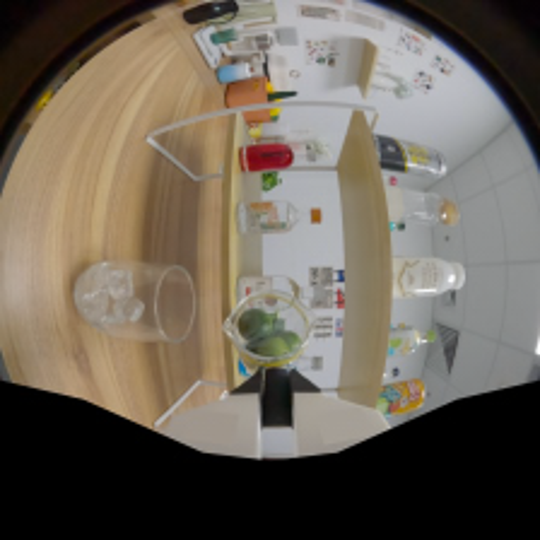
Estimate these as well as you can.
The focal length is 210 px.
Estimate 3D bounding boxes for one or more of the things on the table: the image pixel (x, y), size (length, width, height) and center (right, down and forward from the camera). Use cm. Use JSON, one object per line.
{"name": "clear glass cup", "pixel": [145, 302], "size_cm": [6.7, 6.4, 13.8], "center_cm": [-14.1, 2.7, 15.8]}

